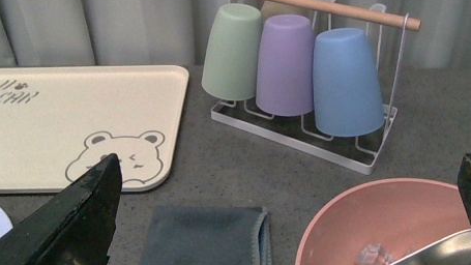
Query: Which side edge of the image, right or left, would the wooden handle reach if pushed sideways along the longest route out?
Result: left
Query: If x were measured leftward from the right edge, which of the pink bowl located at (x=405, y=214) and the image centre would have the higher x, the centre or the object?
Result: the centre
